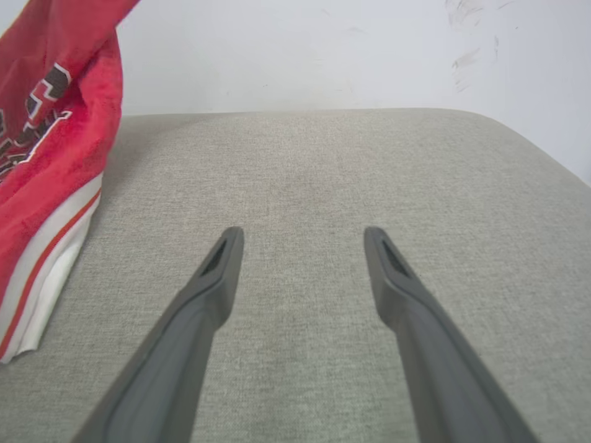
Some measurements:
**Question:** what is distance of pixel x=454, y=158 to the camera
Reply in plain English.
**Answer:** 29.4 cm, roughly.

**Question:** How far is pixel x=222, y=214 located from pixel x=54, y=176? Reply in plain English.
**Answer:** 11.7 cm or so.

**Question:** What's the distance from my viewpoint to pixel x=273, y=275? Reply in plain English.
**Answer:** About 18.5 cm from the camera.

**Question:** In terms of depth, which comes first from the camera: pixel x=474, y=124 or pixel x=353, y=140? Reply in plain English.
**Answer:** That's pixel x=353, y=140.

